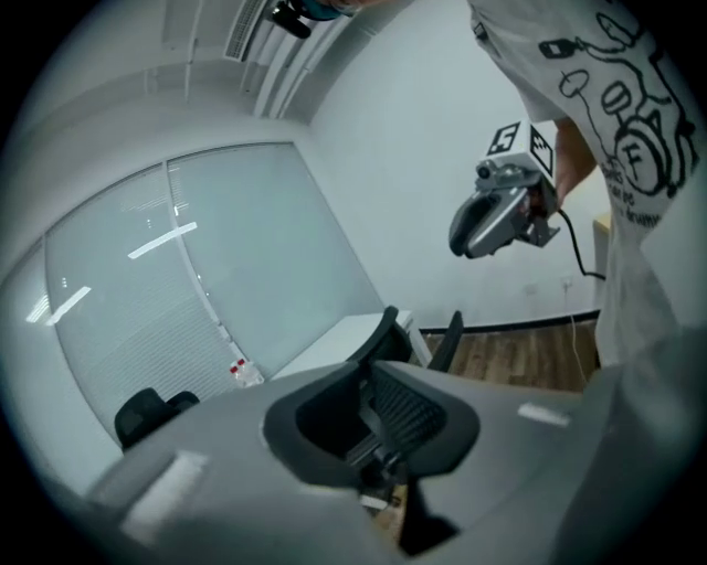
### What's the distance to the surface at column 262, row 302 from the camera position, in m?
I'd say 1.016 metres.

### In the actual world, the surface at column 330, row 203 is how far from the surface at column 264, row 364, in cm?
I get 153.2 centimetres.

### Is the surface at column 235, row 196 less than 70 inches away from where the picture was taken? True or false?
true

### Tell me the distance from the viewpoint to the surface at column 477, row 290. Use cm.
The surface at column 477, row 290 sits about 122.6 centimetres away.

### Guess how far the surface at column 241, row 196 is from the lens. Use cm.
Its depth is about 103.0 centimetres.

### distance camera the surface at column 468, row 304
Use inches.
Estimated at 51.9 inches.

